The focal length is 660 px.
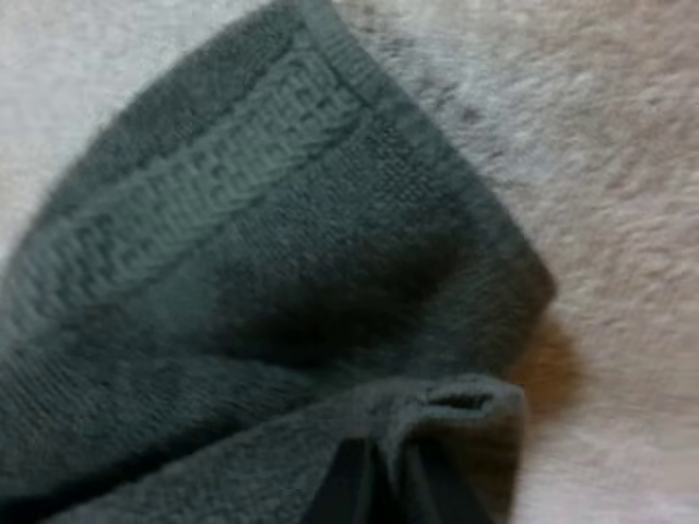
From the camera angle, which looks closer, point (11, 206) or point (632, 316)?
point (632, 316)

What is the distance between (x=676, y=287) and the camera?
178 mm

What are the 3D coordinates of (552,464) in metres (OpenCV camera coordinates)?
(0.055, 0.055, 0.190)

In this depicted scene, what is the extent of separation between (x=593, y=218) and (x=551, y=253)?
15mm

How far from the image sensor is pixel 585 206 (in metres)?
0.183

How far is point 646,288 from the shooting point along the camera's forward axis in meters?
0.180

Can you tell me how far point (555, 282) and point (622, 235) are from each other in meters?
0.021

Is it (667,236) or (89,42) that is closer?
(667,236)

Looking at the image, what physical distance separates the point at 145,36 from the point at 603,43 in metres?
0.142

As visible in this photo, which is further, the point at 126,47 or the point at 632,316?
the point at 126,47

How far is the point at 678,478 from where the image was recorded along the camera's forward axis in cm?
18.1

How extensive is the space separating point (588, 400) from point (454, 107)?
91mm

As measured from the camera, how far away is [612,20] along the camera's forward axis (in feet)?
0.583

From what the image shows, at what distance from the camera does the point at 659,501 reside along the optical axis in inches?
7.21

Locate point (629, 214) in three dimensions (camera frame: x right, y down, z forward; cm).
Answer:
(7.3, -1.6, 18.0)

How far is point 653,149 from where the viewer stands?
177 millimetres

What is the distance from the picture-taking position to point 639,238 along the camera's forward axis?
180 mm

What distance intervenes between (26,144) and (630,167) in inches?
7.85

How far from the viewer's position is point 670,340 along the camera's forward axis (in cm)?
17.9

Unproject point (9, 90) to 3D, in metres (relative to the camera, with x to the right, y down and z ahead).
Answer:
(-0.124, -0.065, 0.238)

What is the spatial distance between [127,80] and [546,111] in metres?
0.136
